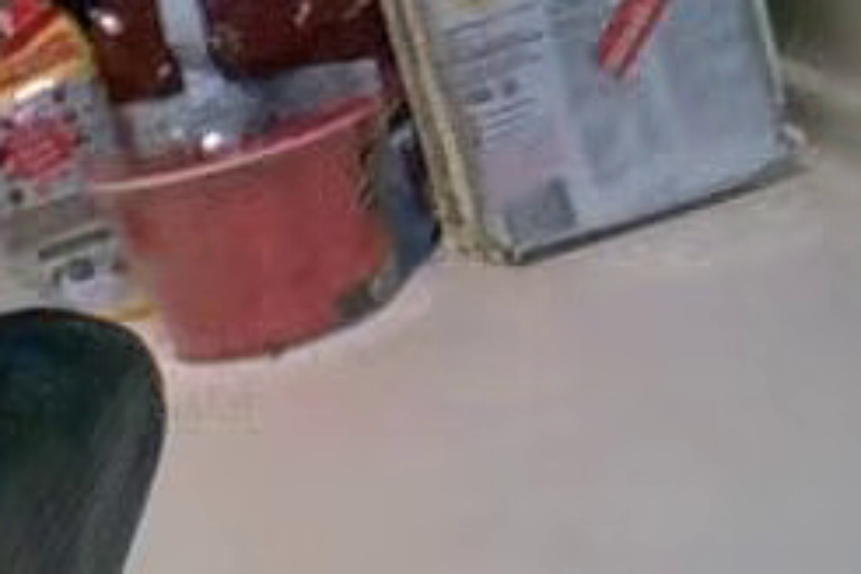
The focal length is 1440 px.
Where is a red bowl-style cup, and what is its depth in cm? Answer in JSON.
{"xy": [257, 246], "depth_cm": 54.7}
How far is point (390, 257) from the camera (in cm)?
59.4
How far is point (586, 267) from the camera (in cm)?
56.0
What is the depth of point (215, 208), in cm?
53.9
